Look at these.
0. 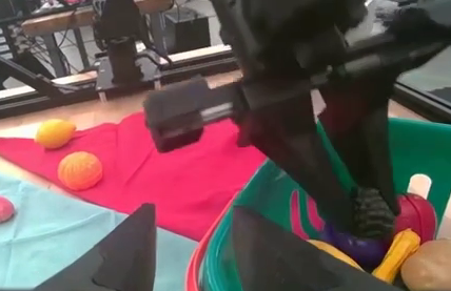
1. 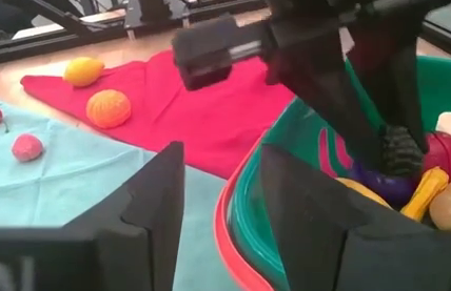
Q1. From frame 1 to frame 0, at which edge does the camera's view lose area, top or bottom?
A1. bottom

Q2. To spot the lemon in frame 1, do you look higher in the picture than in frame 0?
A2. yes

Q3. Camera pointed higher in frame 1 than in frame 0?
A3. no

